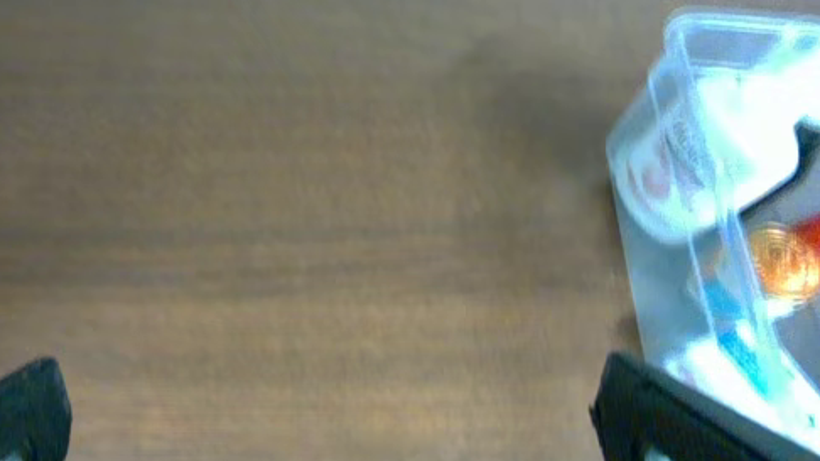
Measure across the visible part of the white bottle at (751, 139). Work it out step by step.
Actual size ≈ 6.4 cm
Endpoints: (699, 78), (785, 180)
Size in the image = sqrt((785 - 699)^2 + (180 - 78)^2) = 133 px
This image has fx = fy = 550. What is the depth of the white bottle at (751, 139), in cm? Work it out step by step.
Depth = focal length * actual size / size in the image = 550 * 6.4 / 133 = 26.5 cm
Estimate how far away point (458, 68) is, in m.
0.412
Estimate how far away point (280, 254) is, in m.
0.332
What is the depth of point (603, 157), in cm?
37.7
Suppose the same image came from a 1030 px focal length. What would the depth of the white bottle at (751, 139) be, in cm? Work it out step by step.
Depth = focal length * actual size / size in the image = 1030 * 6.4 / 133 = 49.6 cm
